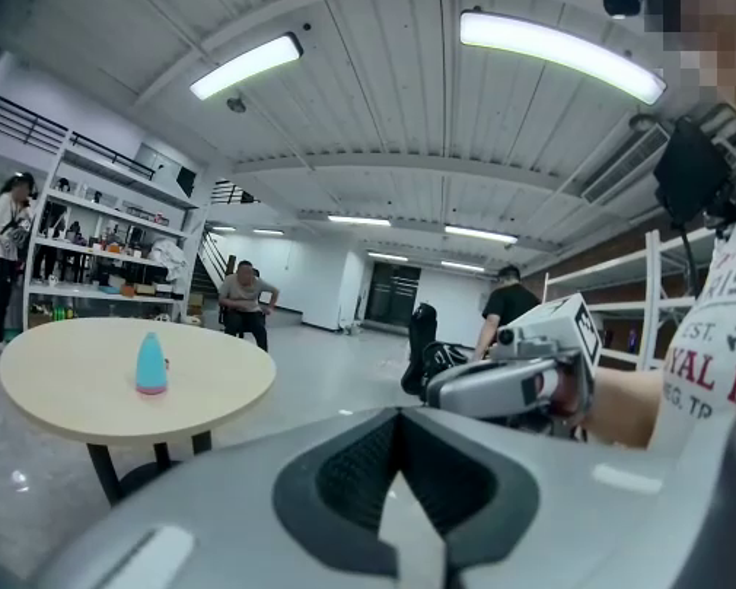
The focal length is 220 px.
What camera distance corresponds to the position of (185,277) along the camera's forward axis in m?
2.439

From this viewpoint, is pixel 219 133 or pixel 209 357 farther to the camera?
pixel 219 133

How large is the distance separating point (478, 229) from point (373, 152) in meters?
1.911

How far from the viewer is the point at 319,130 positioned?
215.8 centimetres

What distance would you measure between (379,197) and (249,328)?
110.99 inches

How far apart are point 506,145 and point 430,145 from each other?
0.787 metres

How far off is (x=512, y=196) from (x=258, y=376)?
10.989ft

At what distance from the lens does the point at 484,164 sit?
2.036 m

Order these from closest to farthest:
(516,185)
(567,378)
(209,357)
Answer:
(567,378) < (209,357) < (516,185)

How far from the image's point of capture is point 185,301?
2.463 m

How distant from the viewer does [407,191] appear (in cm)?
318.8

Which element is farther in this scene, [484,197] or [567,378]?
[484,197]

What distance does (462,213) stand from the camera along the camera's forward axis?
3450 mm

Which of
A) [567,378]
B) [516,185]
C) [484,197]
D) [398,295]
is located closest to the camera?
[567,378]

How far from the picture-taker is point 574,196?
173.0cm

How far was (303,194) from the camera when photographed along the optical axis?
399.1cm

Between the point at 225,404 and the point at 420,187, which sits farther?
the point at 420,187

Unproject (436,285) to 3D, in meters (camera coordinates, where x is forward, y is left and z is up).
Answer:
(5.117, -1.644, 0.234)

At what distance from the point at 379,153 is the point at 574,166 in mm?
2185

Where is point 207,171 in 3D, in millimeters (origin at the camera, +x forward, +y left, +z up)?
(2692, 2402, 1817)

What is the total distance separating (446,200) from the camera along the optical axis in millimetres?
3145

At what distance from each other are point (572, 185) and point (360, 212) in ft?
11.872

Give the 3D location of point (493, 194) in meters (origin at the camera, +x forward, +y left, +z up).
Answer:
(2.610, -1.703, 1.405)
